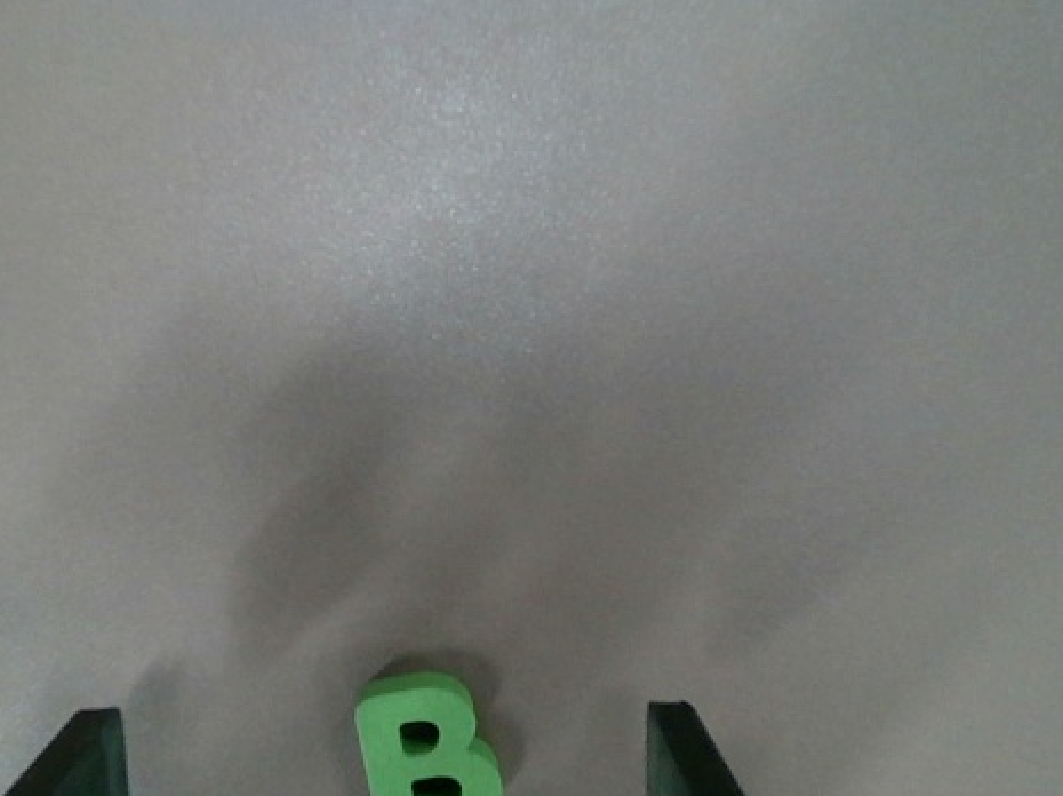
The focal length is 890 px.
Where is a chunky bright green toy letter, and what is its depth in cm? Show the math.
Location: (433, 771)
Opposite edges: (365, 770), (486, 745)
Size in the image = √((486 − 365)² + (770 − 745)²) = 124 px
Actual size ≈ 2.3 cm
Depth = focal length × actual size ÷ size in the image = 890 × 2.3 ÷ 124 = 16.5 cm
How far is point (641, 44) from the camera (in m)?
0.16
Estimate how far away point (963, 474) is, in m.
0.17
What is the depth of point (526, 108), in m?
0.16
